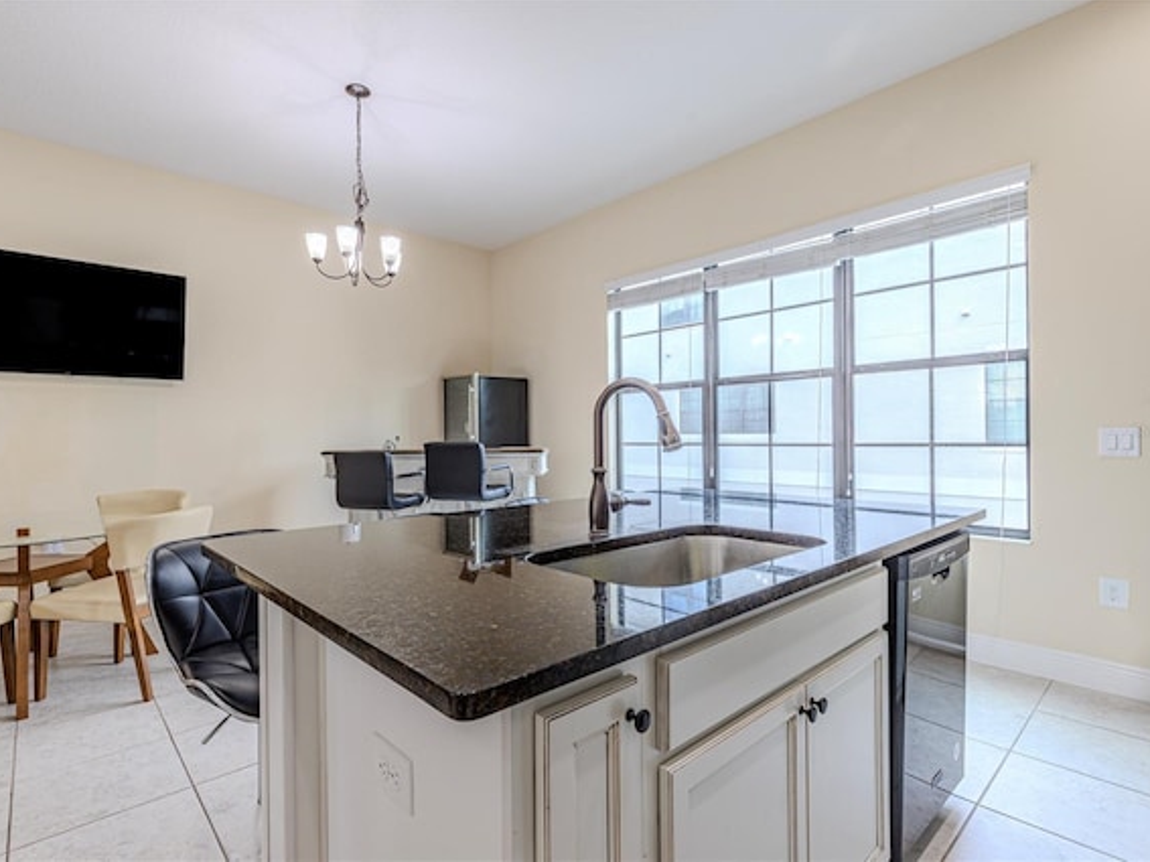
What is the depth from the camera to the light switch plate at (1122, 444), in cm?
239.6
